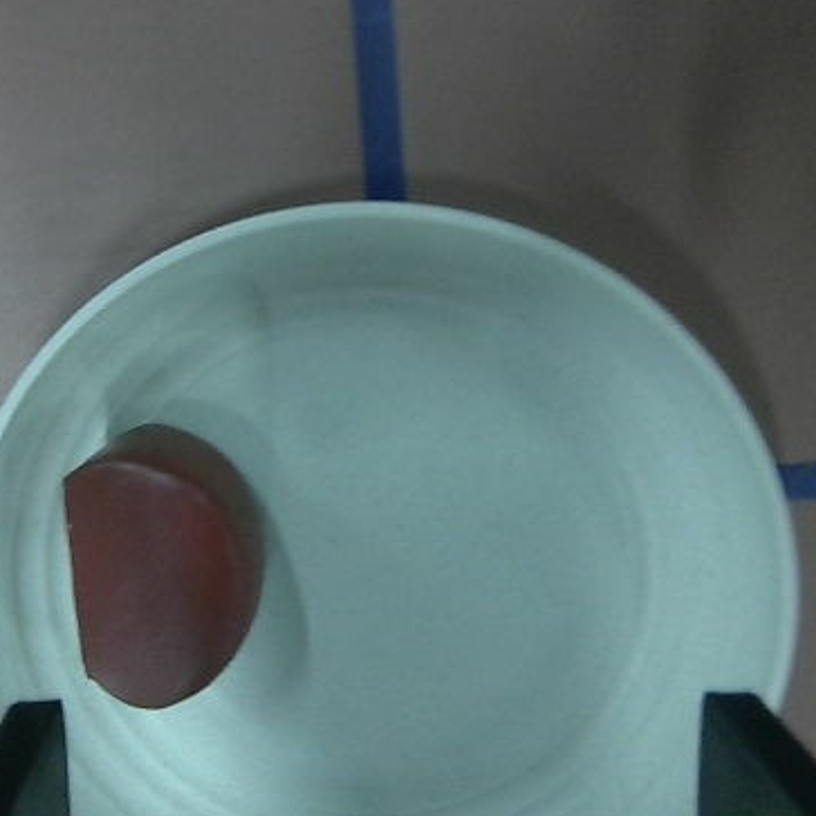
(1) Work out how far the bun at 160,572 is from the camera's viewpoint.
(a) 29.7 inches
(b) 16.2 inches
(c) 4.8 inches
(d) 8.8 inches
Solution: (d)
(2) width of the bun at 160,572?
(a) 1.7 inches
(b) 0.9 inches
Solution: (a)
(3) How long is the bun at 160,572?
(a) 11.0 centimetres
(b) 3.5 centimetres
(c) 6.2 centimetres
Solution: (c)
